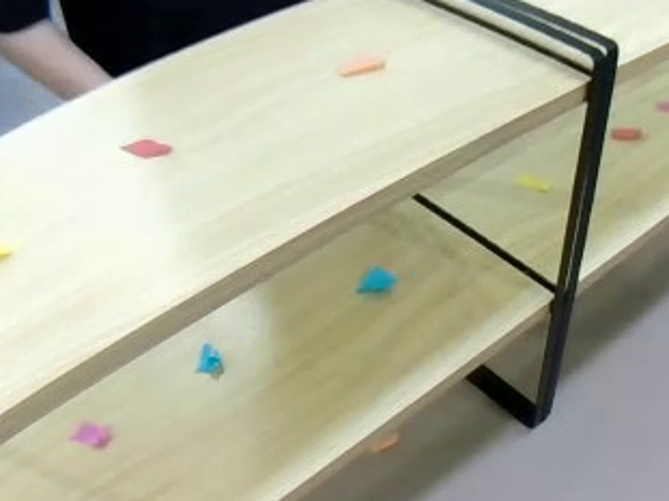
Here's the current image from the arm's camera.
Along the viewing direction, how far away is the spot at <254, 293>? Round it. Tell me briefly.
Answer:
In this image, the depth of the spot at <254, 293> is roughly 22in.
Along the viewing direction, how far away is the spot at <321, 362>? Round it. Tell me briefly.
Answer:
In this image, the depth of the spot at <321, 362> is roughly 20in.
Along the viewing direction, how far away is the spot at <424, 117>? Round it. Tell me briefly.
Answer:
In this image, the depth of the spot at <424, 117> is roughly 16in.
Along the viewing direction, how far away is the spot at <97, 411>? Round it. Tell me briefly.
Answer:
In this image, the depth of the spot at <97, 411> is roughly 20in.
Along the viewing direction, how far away is the spot at <433, 385>? Round it. Tell me briefly.
Answer:
In this image, the depth of the spot at <433, 385> is roughly 19in.
Along the viewing direction, how far away is the spot at <373, 63>? Round it. Tell me briefly.
Answer:
In this image, the depth of the spot at <373, 63> is roughly 18in.
How far is the spot at <24, 355> from the spot at <321, 362>? Round it. Tell me briefly.
Answer:
The 3D distance between the spot at <24, 355> and the spot at <321, 362> comes to 10in.
